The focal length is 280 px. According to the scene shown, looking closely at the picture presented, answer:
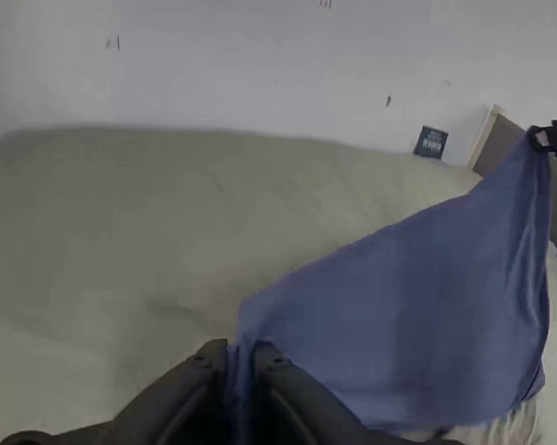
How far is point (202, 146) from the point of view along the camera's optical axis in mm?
751

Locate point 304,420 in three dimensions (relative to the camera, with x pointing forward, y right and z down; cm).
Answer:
(6.4, 0.8, 5.3)

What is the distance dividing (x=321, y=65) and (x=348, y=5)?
0.231 metres

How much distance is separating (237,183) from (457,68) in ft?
3.475

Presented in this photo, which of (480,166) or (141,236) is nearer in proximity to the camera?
(141,236)

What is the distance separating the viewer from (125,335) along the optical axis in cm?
31.0

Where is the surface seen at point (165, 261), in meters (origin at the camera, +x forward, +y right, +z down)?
(0.419, -0.178, 0.061)

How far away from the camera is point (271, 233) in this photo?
524mm

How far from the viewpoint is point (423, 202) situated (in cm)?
76.2

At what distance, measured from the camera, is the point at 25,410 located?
189 mm

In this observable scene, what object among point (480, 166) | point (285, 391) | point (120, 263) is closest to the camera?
point (285, 391)

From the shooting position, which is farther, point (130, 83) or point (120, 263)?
point (130, 83)

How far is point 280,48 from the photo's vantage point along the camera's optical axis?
0.787 meters

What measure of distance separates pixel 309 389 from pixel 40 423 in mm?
349

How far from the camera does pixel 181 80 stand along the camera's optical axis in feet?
2.564

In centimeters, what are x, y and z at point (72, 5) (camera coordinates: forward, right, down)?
(52.1, -58.4, -66.2)

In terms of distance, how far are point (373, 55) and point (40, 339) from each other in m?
1.149

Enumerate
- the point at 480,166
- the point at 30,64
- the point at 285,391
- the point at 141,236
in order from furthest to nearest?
1. the point at 480,166
2. the point at 30,64
3. the point at 141,236
4. the point at 285,391

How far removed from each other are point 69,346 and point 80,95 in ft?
2.698

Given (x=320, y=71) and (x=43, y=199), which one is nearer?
(x=43, y=199)

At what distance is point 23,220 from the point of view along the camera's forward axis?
0.394 metres

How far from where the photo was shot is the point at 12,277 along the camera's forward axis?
12.07 inches

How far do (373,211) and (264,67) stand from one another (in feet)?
1.830
